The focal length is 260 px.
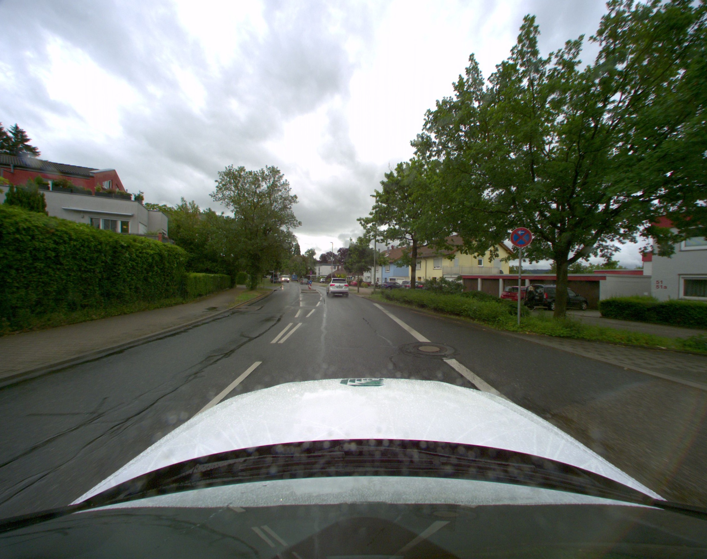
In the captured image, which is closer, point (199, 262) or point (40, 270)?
point (40, 270)

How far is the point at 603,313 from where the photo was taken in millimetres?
14228

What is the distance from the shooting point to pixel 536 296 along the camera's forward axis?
16605mm

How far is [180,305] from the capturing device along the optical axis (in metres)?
14.2

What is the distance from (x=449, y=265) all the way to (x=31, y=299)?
1348 inches

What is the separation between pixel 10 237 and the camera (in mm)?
6424

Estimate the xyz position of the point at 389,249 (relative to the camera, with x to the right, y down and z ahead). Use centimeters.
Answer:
(678, -632, 5875)

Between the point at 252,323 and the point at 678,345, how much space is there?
12534 millimetres

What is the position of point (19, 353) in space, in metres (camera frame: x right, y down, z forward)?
(-6.67, 1.47, 5.20)

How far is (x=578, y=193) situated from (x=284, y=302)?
15.8 metres

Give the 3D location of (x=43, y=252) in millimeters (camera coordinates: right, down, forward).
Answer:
(-8619, -680, 7248)

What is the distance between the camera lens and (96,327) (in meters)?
7.80

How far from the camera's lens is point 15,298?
22.3ft

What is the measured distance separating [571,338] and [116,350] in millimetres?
11302

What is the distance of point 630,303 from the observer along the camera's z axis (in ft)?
42.9

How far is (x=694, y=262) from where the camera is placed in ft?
47.0

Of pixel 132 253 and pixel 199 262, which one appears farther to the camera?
pixel 199 262

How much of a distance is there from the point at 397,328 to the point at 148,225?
88.6 ft

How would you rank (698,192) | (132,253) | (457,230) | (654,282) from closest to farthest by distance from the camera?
(698,192) → (132,253) → (457,230) → (654,282)

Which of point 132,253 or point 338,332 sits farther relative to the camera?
point 132,253

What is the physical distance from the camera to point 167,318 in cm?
1013

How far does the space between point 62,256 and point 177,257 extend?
19.9 feet

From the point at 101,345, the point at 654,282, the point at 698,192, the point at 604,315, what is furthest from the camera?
the point at 654,282
